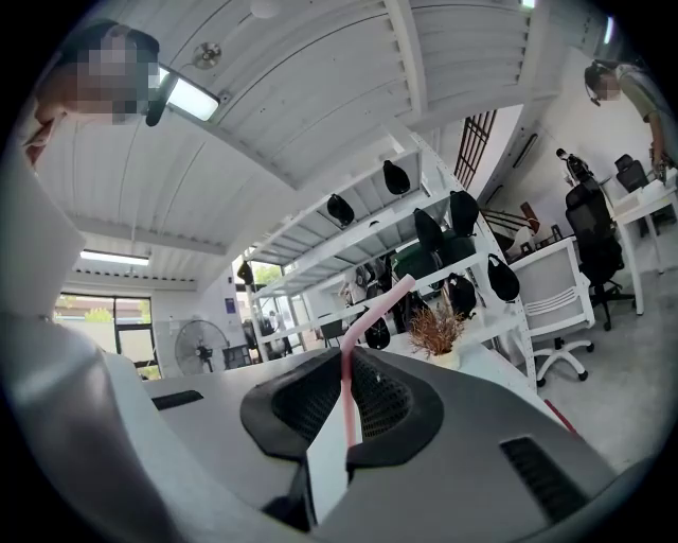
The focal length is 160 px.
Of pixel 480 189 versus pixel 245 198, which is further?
pixel 480 189

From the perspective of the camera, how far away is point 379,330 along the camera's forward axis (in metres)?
0.87

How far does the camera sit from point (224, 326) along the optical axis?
142.78 inches

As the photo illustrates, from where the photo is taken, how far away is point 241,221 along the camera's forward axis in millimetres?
2326

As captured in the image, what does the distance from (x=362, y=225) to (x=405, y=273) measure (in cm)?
88.5

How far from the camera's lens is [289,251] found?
1776mm

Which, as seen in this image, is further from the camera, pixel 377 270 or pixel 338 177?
pixel 338 177

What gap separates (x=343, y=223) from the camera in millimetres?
1088

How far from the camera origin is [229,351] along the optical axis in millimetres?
3305

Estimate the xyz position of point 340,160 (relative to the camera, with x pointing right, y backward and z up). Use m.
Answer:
(-0.035, -1.770, 1.365)

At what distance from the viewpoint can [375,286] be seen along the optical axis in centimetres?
177.4

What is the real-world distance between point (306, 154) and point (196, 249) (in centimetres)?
242.3

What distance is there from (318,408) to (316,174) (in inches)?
90.59

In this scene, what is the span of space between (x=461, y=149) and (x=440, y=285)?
15.039ft

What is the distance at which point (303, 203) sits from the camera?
2194 millimetres

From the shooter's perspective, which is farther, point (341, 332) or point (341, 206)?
point (341, 332)

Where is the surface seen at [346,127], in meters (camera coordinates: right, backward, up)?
(0.042, -1.540, 1.699)

